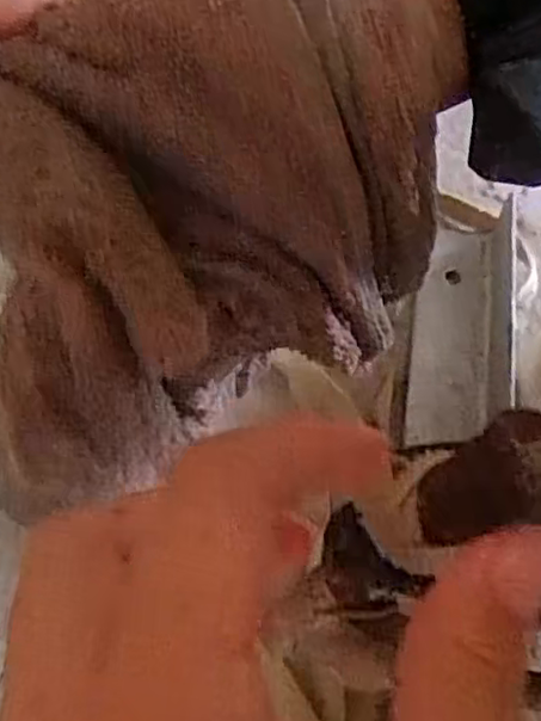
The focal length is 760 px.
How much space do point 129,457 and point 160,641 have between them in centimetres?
8.8

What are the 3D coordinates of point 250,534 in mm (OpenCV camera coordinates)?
(-3, 27, 124)

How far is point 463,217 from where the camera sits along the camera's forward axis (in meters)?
0.515

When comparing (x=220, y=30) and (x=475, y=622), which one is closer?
(x=475, y=622)

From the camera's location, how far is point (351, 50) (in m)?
0.178

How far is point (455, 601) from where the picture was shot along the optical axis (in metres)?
0.118

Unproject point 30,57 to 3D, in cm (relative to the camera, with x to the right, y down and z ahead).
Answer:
(-6.1, -7.7, 18.5)

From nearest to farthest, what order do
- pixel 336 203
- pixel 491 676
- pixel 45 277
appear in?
pixel 491 676, pixel 45 277, pixel 336 203

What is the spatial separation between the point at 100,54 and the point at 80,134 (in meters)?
0.021

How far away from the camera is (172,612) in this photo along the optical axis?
4.49 inches

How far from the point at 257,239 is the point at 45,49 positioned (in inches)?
2.95

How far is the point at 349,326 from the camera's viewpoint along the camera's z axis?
23.2 centimetres

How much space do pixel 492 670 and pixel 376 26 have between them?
0.465ft

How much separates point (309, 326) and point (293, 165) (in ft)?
0.170

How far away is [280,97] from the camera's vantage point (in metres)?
0.183

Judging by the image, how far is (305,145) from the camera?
19.1 centimetres

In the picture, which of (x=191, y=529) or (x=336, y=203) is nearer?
(x=191, y=529)

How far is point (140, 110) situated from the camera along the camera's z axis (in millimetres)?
188

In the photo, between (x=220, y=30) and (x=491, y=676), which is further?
(x=220, y=30)

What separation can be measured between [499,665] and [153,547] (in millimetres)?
53

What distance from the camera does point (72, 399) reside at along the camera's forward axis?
177mm

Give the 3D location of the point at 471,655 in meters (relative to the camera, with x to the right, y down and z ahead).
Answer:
(0.028, 0.041, 0.112)

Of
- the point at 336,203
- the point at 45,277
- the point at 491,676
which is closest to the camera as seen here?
the point at 491,676
